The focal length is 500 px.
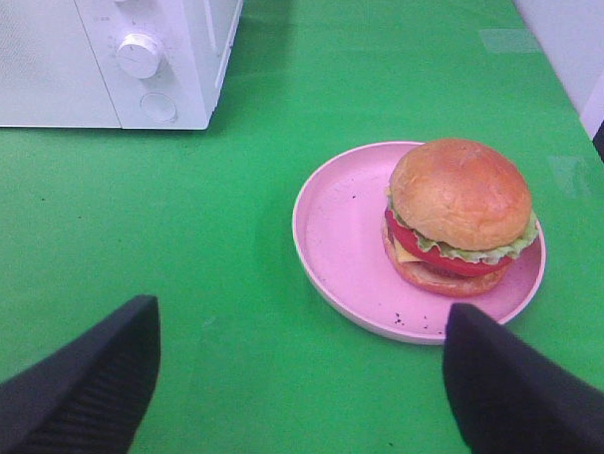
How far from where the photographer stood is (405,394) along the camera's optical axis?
36.2 centimetres

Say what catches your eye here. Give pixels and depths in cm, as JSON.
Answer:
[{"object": "burger", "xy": [458, 216], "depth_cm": 34.3}, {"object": "round pink plate", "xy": [342, 227], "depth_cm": 44.8}]

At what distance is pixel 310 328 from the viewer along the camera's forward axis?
15.51 inches

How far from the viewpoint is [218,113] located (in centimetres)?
55.9

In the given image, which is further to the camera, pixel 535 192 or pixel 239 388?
pixel 535 192

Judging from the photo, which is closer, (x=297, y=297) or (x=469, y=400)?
(x=469, y=400)

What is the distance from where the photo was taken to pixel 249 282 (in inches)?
16.56

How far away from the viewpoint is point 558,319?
396mm

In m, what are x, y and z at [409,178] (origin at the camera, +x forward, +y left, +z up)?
(0.369, -0.080, 0.036)

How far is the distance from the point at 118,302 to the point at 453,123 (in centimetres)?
38.6

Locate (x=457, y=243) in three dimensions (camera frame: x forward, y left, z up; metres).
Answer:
(0.350, -0.110, -0.012)

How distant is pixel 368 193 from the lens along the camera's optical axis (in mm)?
474

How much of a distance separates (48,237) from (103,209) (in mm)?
52

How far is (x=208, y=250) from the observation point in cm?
44.1

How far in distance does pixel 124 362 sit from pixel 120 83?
43.5 centimetres

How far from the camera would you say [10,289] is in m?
0.421

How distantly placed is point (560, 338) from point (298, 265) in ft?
0.693

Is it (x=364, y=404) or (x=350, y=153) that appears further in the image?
(x=350, y=153)
